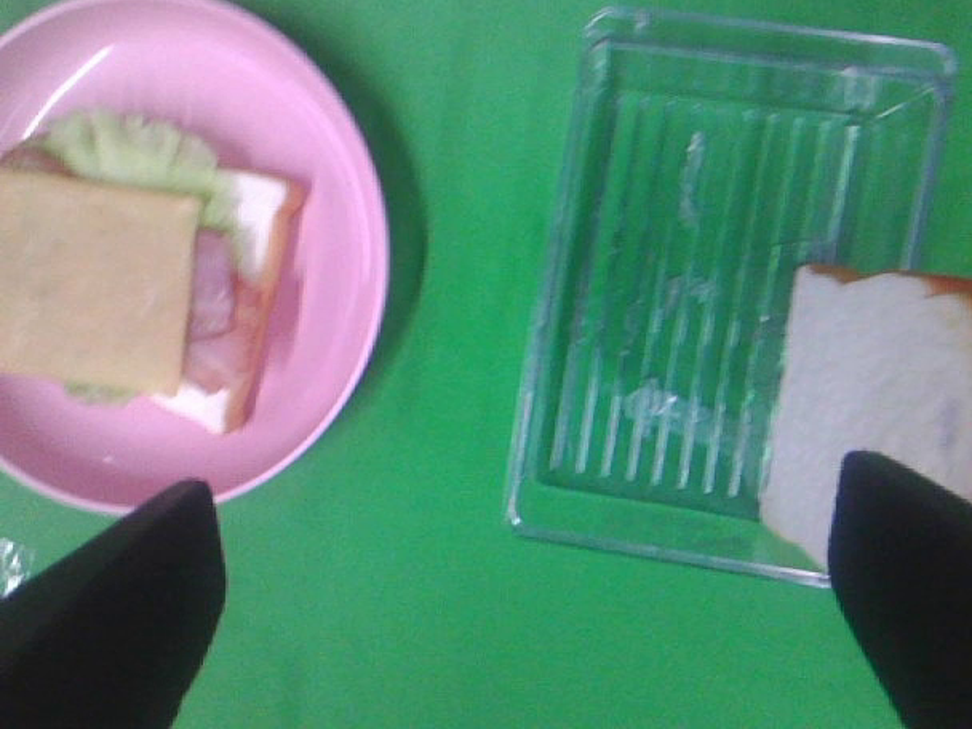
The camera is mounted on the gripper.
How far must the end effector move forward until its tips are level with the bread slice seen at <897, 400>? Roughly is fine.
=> Along where the gripper points, the separation between its tips and the bread slice seen at <897, 400> is 12 centimeters.
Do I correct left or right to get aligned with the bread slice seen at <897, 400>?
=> Relative to the end effector, the bread slice seen at <897, 400> falls on the right.
